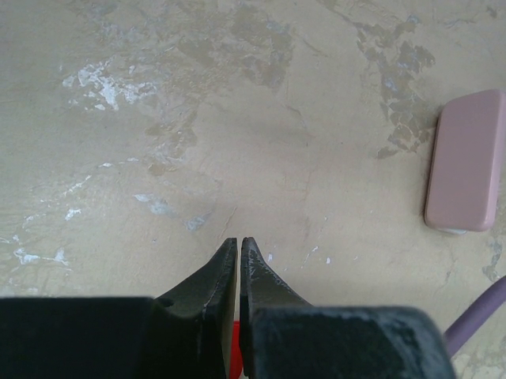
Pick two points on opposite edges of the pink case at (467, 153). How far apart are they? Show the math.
Physical size ≈ 16.4 cm
Endpoints: (457, 232), (476, 93)
Size in pixels = √((476 - 457)² + (232 - 93)²) = 140 px
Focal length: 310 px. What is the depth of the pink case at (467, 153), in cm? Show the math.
Depth = focal length × physical size / size in pixels = 310 × 16.4 / 140 = 36.3 cm
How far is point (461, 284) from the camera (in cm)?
41.7
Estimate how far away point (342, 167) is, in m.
0.361
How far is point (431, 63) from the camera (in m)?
0.413
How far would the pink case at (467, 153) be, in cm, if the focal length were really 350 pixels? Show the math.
Depth = focal length × physical size / size in pixels = 350 × 16.4 / 140 = 41.0 cm
